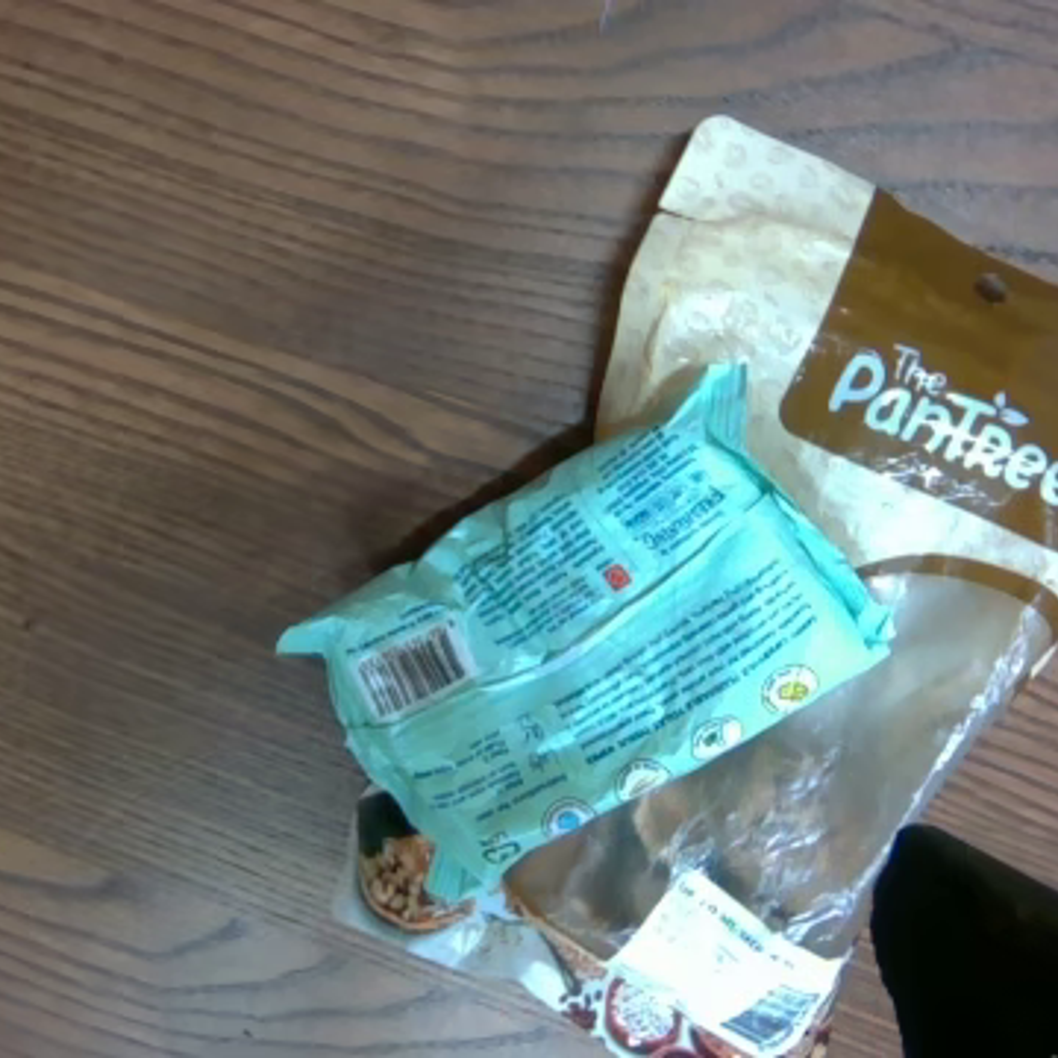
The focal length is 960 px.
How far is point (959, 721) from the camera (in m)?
0.206
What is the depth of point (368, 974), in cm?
28.1
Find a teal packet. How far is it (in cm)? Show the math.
Position in the image: (630, 615)
Opposite edges: (372, 776), (797, 513)
Size in the image = √((797 − 372)² + (776 − 513)²) = 500 px
Actual size ≈ 11.3 cm
Depth = focal length × actual size ÷ size in the image = 960 × 11.3 ÷ 500 = 21.7 cm
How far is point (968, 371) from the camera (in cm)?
20.6
